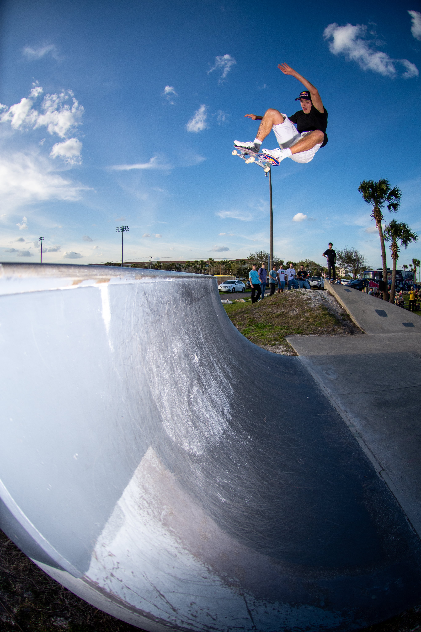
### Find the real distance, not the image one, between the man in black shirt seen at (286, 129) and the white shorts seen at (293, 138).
0.4 ft

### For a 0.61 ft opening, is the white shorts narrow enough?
No

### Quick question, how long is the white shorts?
1.9 ft

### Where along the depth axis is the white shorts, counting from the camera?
14.7 ft

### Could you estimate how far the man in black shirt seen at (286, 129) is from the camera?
14.5 ft

